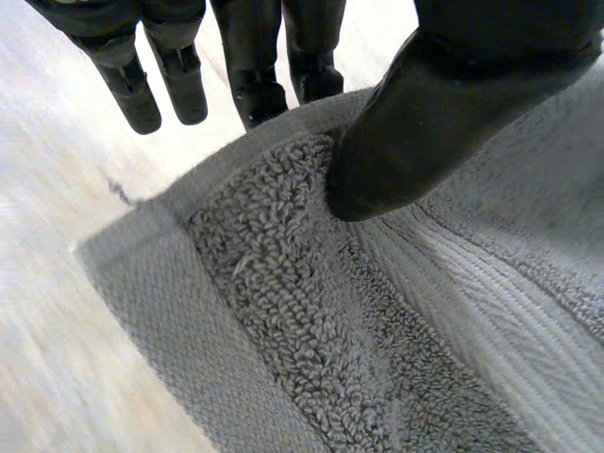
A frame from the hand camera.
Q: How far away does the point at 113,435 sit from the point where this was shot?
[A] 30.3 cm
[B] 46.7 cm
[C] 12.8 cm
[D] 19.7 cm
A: B
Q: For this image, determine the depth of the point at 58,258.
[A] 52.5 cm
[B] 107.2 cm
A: A
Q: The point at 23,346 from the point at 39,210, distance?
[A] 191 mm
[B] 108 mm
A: A
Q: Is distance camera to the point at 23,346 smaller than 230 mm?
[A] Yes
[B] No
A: B
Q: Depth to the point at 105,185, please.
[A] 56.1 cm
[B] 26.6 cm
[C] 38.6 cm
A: A
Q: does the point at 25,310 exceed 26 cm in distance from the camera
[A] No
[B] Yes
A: B
